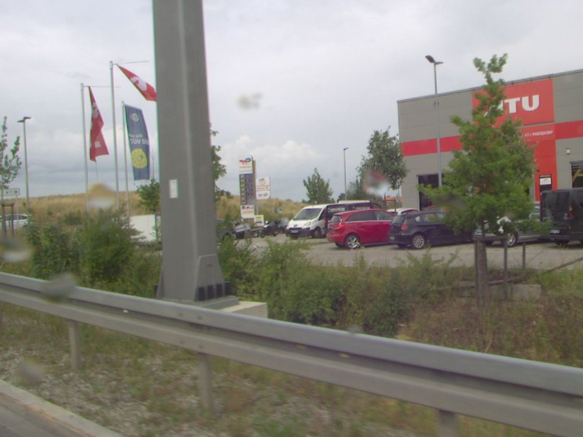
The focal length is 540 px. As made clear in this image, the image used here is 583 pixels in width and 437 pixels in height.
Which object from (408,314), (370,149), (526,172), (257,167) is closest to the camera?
(408,314)

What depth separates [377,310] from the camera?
1279 centimetres

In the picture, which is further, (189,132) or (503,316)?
(503,316)

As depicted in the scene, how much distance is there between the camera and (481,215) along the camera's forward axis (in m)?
10.6

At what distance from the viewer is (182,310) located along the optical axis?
21.2 ft

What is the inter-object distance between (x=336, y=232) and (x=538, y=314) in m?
12.1

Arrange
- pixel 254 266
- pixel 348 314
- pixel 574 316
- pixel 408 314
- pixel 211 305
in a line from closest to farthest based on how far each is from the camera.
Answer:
1. pixel 211 305
2. pixel 574 316
3. pixel 408 314
4. pixel 348 314
5. pixel 254 266

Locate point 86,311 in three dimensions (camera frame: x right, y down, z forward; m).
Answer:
(-1.76, 0.78, 5.08)

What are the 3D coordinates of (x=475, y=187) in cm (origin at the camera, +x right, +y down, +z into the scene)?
(431, -70, 1215)

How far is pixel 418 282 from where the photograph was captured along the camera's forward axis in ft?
46.3

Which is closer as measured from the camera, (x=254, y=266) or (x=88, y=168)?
(x=254, y=266)

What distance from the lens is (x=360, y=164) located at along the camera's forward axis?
2677 centimetres

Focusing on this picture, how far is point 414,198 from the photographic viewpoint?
129 ft

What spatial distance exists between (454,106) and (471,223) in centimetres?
2765

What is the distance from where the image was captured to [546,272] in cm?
1250

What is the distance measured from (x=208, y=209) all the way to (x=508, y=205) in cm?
665

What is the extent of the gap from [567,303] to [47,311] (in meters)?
10.0

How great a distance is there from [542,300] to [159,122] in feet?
30.4

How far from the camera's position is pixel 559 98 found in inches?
1259

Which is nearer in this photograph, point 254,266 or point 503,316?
point 503,316

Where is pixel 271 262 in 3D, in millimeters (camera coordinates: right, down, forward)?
(-553, 1290, 16800)

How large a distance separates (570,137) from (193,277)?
104 feet

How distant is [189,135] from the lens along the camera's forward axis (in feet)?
21.3
